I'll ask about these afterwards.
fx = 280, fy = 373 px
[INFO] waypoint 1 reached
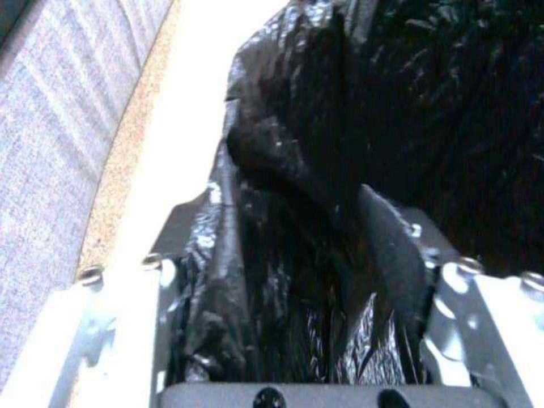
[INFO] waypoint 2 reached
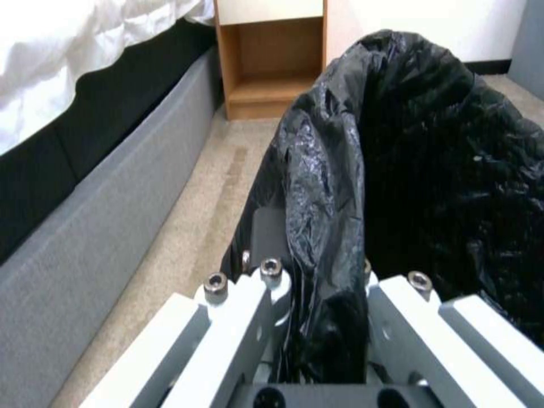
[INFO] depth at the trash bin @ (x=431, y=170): 193 mm
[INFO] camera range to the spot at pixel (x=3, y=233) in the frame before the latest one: 287 mm
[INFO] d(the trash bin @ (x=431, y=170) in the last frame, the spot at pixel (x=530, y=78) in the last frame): 1312 mm
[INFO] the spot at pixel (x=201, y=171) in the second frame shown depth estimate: 880 mm
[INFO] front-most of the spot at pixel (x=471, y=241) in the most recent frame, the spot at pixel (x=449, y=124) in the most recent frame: The spot at pixel (x=449, y=124) in the most recent frame
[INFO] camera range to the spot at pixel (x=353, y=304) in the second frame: 85 mm
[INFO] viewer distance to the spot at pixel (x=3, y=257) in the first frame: 286 mm
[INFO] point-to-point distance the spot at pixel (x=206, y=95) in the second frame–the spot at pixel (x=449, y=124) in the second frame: 988 mm
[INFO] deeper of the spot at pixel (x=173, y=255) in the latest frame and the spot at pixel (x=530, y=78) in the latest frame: The spot at pixel (x=530, y=78) in the latest frame
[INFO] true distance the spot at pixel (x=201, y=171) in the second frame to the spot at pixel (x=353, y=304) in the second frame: 839 mm
